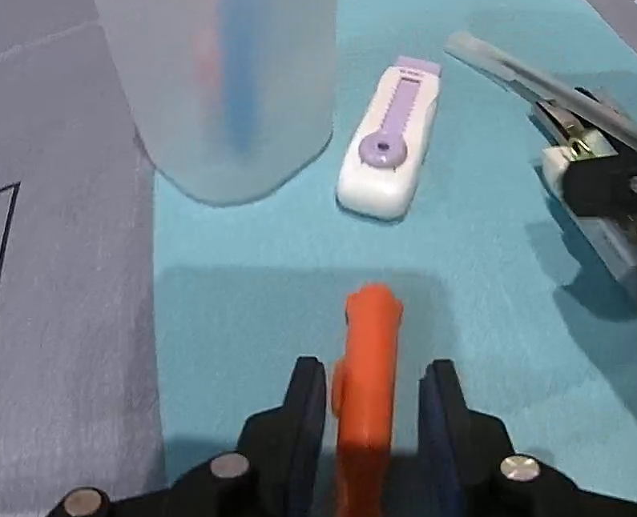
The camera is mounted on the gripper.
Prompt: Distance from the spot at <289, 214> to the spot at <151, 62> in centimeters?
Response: The estimated distance from the spot at <289, 214> to the spot at <151, 62> is 6.7 cm.

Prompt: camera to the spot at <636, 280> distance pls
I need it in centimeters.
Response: By my estimate, the spot at <636, 280> is 13.3 cm from the camera.

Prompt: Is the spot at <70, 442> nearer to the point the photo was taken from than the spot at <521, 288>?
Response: Yes

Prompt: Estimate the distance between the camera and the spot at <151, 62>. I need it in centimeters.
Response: Looking through the camera, the spot at <151, 62> is about 11.9 cm away.

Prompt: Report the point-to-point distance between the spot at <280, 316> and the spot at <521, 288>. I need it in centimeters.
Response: A straight line from the spot at <280, 316> to the spot at <521, 288> would be 7.3 cm long.

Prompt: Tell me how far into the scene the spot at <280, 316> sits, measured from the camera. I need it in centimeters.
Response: The photo places the spot at <280, 316> at a depth of 14.0 cm.

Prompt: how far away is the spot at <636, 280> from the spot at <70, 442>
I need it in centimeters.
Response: A string stretched from the spot at <70, 442> to the spot at <636, 280> would measure 17.8 cm.

